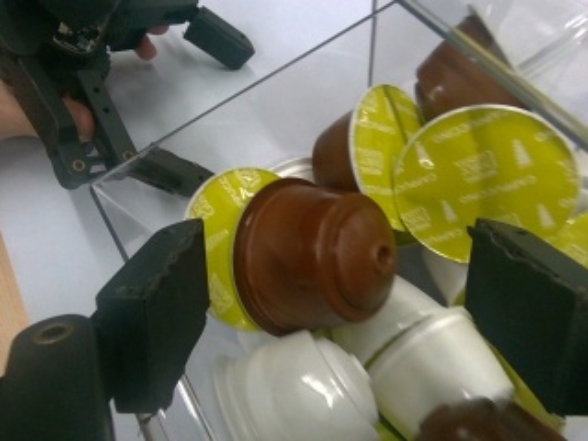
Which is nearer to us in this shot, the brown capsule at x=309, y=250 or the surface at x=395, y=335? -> The brown capsule at x=309, y=250.
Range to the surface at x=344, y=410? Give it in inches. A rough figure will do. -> 4 in.
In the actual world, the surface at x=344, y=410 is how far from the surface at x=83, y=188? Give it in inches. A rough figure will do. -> 8 in.
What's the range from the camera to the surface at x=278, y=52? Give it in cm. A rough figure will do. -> 27 cm.
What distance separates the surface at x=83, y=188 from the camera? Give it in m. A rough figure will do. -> 0.24 m.
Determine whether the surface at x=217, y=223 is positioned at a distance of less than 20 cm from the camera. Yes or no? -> Yes.
